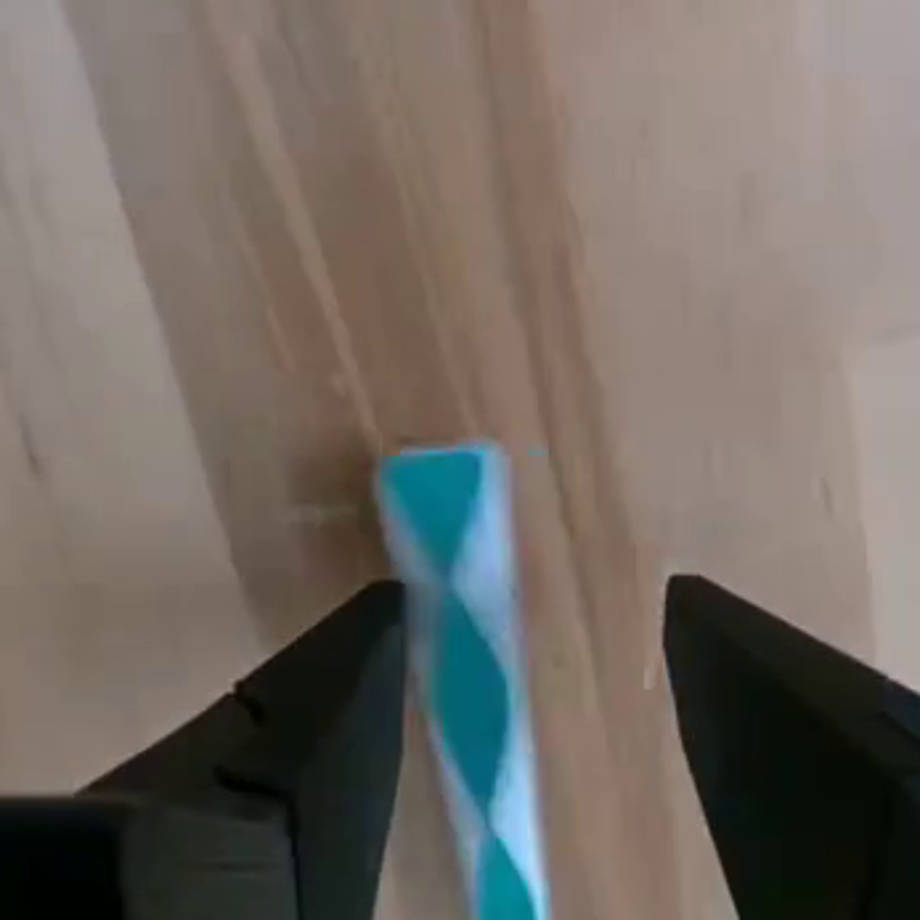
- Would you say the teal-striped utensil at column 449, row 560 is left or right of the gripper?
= left
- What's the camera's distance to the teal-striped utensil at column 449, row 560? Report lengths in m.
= 0.105
